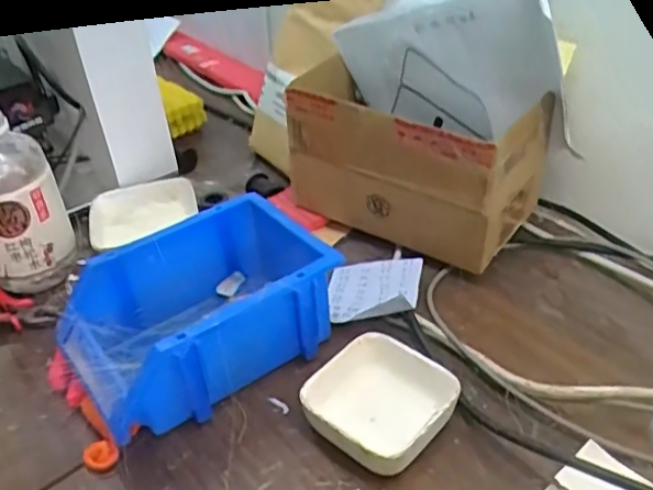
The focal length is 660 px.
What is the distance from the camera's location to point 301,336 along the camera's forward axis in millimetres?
473

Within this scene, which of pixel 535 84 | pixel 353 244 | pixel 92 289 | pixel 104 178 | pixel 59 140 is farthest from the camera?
pixel 104 178

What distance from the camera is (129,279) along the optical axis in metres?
0.502

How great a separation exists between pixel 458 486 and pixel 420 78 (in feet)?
1.109

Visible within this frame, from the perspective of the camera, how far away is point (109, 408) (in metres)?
0.410

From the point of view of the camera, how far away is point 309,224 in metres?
0.654

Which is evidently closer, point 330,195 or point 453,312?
point 453,312

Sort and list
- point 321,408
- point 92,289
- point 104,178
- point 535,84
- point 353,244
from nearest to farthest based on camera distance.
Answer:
point 321,408, point 92,289, point 535,84, point 353,244, point 104,178

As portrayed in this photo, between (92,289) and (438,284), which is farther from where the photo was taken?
(438,284)

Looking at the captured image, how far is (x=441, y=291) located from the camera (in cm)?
54.3

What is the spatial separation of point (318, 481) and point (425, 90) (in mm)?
345

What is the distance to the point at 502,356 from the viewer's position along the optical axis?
487 millimetres

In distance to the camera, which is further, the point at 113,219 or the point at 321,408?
the point at 113,219

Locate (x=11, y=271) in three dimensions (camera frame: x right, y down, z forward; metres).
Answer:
(-0.269, 0.023, 0.560)

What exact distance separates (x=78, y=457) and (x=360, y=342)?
0.203 meters

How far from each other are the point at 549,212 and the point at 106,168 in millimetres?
508

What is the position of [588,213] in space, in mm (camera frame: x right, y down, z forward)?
(222, -27, 555)

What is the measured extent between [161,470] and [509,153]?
334 millimetres

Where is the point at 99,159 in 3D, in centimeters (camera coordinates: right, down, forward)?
(-26.5, -10.0, 76.6)

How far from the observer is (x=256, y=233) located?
54.1cm

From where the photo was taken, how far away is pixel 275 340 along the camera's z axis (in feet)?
1.512

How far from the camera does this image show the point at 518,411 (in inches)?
17.16

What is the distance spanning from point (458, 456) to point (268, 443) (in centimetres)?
12.4
